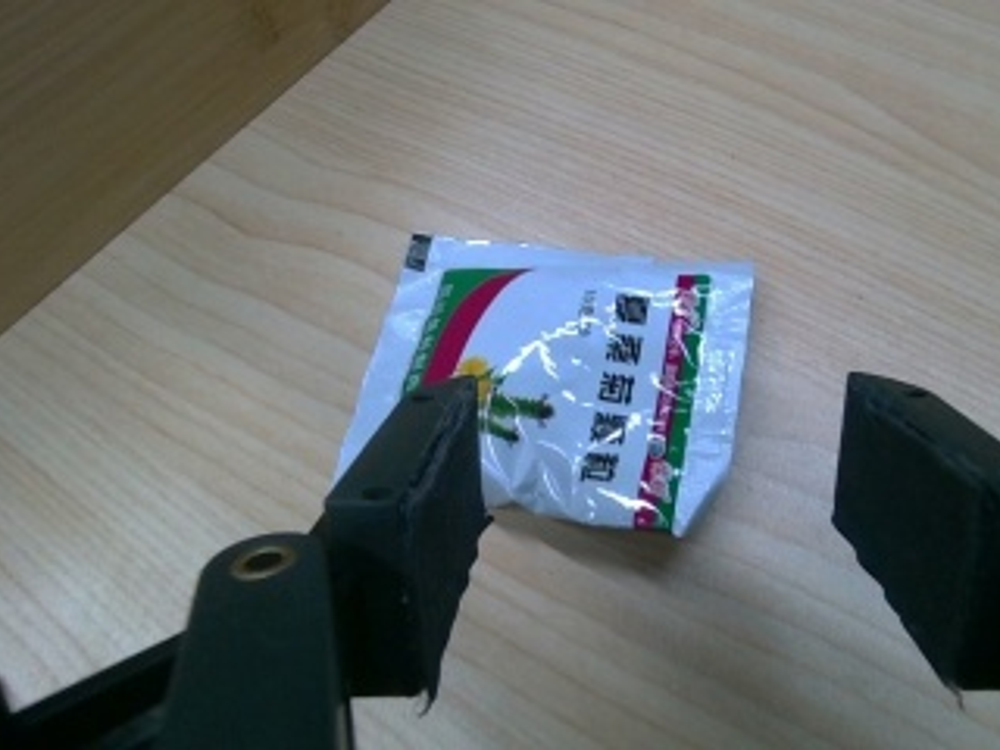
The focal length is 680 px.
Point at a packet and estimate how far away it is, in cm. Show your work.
Pixel: (595, 339)
Endpoints: (375, 355), (734, 403)
Span in the image = √((734 - 375)² + (403 - 355)²) = 362 px
True span ≈ 8.0 cm
Distance = focal length × true span / span in the image = 680 × 8.0 / 362 = 15.0 cm
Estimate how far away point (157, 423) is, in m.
0.150
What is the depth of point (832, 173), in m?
0.179
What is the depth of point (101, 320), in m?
0.163
